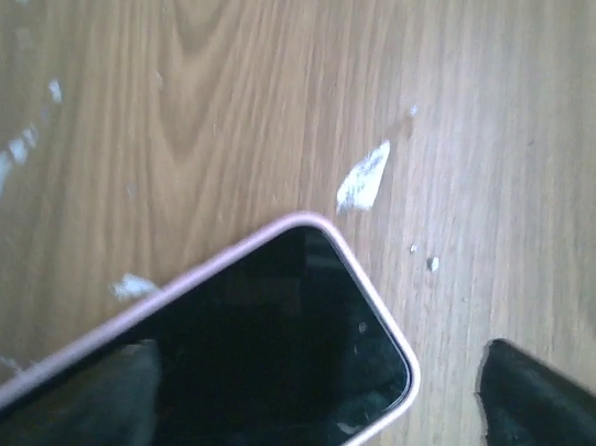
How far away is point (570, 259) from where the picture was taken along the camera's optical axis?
16.2 cm

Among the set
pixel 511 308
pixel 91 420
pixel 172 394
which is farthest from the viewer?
pixel 511 308

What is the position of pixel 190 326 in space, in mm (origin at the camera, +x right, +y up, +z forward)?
(-34, -33, 138)

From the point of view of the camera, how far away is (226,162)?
0.495 feet

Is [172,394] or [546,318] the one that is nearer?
[172,394]

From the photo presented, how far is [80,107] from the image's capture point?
0.482 ft

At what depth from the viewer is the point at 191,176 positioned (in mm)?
150

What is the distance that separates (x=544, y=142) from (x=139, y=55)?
0.503 ft

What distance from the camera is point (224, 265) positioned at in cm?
14.1

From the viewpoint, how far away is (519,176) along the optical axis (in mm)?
161

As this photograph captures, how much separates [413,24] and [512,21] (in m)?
0.04

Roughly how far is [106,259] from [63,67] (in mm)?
67

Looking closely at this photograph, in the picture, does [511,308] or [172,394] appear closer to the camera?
[172,394]

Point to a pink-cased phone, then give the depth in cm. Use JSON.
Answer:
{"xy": [248, 355], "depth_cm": 14.0}

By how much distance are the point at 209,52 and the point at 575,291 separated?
0.16 metres

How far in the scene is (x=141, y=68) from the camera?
0.490 feet

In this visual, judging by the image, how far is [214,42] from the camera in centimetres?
15.2

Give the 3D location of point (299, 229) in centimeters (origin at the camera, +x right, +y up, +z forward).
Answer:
(0.0, -0.2, 14.5)
